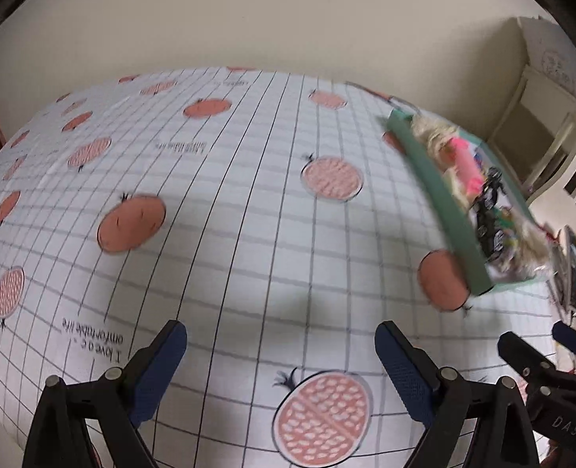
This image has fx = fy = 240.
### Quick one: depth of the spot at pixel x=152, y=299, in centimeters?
The spot at pixel x=152, y=299 sits about 14.8 centimeters away.

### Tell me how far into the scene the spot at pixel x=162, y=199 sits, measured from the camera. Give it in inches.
Close to 7.8 inches.

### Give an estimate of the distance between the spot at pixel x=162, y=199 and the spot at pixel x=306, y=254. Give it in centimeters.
Just about 13.8 centimeters.

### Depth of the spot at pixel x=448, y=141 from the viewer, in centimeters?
Maybe 27.0 centimeters.

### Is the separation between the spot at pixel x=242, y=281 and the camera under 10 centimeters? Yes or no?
No.

